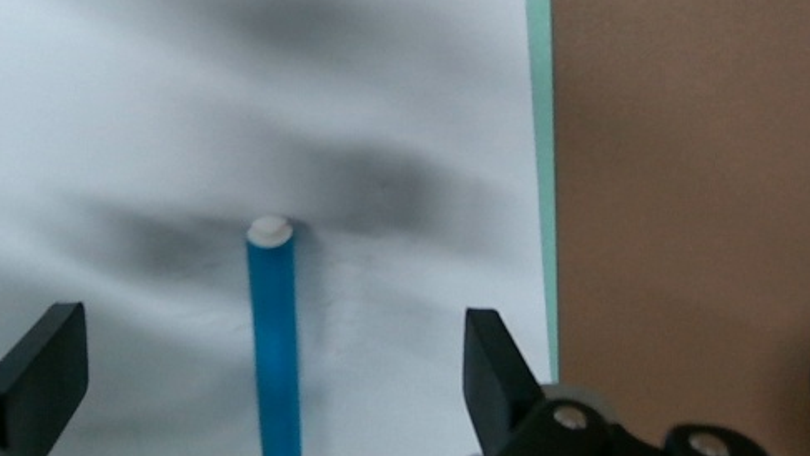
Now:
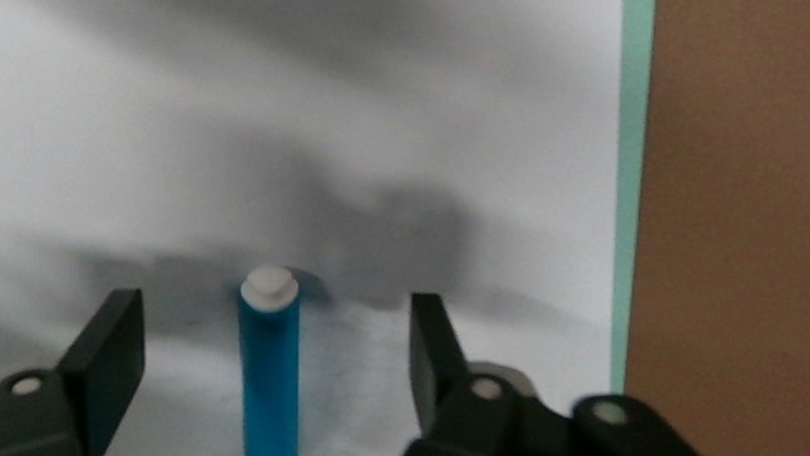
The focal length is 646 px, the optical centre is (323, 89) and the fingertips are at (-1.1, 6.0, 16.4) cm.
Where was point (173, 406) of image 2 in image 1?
[196, 336]
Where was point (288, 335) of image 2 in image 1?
[285, 272]
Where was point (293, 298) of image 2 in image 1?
[288, 238]
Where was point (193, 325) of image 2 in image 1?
[210, 267]
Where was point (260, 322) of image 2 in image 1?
[263, 258]
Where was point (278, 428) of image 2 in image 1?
[281, 346]
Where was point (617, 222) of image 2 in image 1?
[538, 172]
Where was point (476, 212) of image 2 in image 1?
[427, 165]
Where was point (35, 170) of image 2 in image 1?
[82, 145]
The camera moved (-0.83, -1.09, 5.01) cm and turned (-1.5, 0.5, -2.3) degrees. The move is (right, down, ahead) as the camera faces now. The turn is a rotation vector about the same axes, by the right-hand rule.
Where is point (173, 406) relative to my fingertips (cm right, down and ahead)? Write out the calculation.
In image 1: (196, 336)
Lens distortion: small
Without the rotation = (196, 336) rotated by (1.5, -0.5, 2.3) degrees = (182, 312)
Disparity in y = 312 - 406 = -94 px
Pixels from centre = 312 - 89 = 223 px
Depth = (focal length · move down - pixels from centre · move ahead) / disparity = (646 · (-1.09) - 223 · 5.01) / (-94) = (-704.14 - 1117.23) / (-94) = -1821.37 / (-94) = 19.4 cm
Right of the camera = (x - centre x) · depth / focal length = (173 - 323) · 19.4 / 646 = -4.5 cm
Down from the camera = (y - centre y) · depth / focal length = (406 - 89) · 19.4 / 646 = 9.5 cm
Offset = (right, down, depth) - fingertips = (-4.5, 9.5, 19.4) - (-1.1, 6.0, 16.4) = (-3.4, 3.5, 3.0) cm
If I closed now, would that point be between the fingertips? no
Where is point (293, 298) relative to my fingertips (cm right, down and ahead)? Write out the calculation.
In image 1: (288, 238)
Lens distortion: small
Without the rotation = (288, 238) rotated by (1.5, -0.5, 2.3) degrees = (277, 219)
Disparity in y = 219 - 298 = -79 px
Pixels from centre = 219 - 89 = 130 px
Depth = (focal length · move down - pixels from centre · move ahead) / disparity = (646 · (-1.09) - 130 · 5.01) / (-79) = (-704.14 - 651.3) / (-79) = -1355.44 / (-79) = 17.2 cm
Right of the camera = (x - centre x) · depth / focal length = (293 - 323) · 17.2 / 646 = -0.8 cm
Down from the camera = (y - centre y) · depth / focal length = (298 - 89) · 17.2 / 646 = 5.6 cm
Offset = (right, down, depth) - fingertips = (-0.8, 5.6, 17.2) - (-1.1, 6.0, 16.4) = (0.3, -0.4, 0.8) cm
If I closed now, would that point be between the fingertips? maybe
